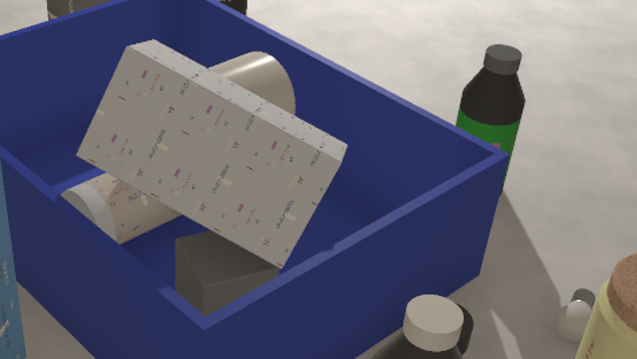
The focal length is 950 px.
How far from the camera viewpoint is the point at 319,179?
2.147 feet

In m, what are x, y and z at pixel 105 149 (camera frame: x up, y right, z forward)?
(0.021, -0.152, 0.664)

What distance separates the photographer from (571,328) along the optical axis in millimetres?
724

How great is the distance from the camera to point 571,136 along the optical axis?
0.996 m

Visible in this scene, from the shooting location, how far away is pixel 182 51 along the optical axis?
3.190 ft

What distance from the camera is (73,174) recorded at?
85.9 centimetres

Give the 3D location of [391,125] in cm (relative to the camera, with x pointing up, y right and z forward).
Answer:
(4.4, 6.0, 79.6)

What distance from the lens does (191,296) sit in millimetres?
695

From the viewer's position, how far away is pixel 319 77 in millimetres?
838

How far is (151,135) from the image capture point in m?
0.659

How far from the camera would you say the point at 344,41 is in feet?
3.717
